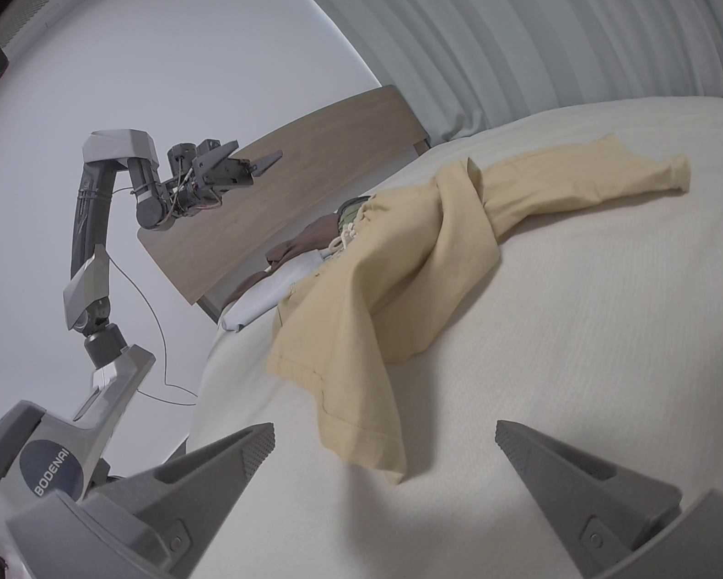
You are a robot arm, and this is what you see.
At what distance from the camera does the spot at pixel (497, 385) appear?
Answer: Approximately 9.3 cm.
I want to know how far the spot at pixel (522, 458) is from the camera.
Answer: Approximately 5.7 cm.
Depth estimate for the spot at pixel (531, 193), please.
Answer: Approximately 15.5 cm.
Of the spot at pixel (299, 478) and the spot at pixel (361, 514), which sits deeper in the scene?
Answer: The spot at pixel (299, 478).
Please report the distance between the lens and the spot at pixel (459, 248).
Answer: Approximately 14.8 cm.
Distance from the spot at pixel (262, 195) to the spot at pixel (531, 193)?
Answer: Approximately 102.8 cm.
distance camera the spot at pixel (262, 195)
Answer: Approximately 95.6 cm.
